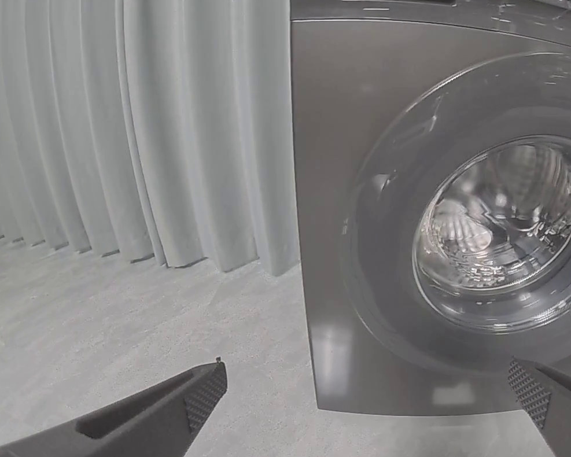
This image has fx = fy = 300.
The distance from the camera to the surface at (549, 145) is 25 centimetres.
Checking the surface at (419, 443) against the surface at (412, 126), the one with less depth is the surface at (412, 126).
Looking at the surface at (213, 346) and the surface at (522, 16), what sits nearer the lens is the surface at (522, 16).
The surface at (131, 191) appears at a camera distance of 107 centimetres.
